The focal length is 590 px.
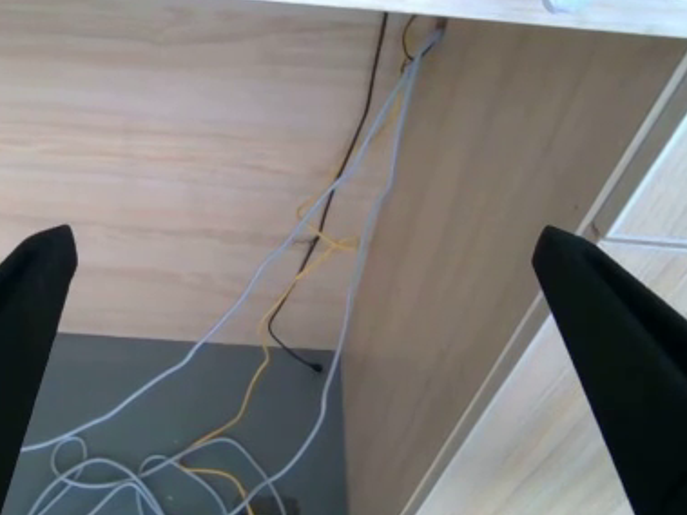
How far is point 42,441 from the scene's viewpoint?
1.045 meters

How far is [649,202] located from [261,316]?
881 mm

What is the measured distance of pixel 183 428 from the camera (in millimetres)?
1096

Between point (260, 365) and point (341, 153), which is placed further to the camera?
point (260, 365)

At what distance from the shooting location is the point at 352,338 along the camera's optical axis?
113.3 centimetres

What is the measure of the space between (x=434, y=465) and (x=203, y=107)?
55.6 cm

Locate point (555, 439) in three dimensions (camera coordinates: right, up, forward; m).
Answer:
(0.188, -0.165, 0.576)

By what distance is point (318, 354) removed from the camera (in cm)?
123.6

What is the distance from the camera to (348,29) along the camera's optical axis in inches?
31.12

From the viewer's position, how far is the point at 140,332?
3.933 ft

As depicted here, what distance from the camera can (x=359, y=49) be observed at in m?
0.809

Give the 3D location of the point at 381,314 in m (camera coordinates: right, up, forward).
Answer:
(0.055, -0.087, 0.925)

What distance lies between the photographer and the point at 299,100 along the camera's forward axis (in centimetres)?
85.7

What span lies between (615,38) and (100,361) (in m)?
1.046

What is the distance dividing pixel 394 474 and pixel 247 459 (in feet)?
1.205

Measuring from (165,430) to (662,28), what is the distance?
101.1cm

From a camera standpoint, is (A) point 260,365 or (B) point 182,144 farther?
(A) point 260,365

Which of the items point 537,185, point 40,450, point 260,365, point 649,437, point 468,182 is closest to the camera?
point 649,437

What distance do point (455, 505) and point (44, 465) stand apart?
0.729 metres

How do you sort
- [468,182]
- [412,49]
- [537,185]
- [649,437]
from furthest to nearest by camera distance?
[412,49] → [468,182] → [537,185] → [649,437]

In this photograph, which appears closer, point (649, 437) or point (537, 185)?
point (649, 437)

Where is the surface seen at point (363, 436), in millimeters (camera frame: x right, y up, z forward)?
(31, -289, 993)

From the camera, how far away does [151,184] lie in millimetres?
946
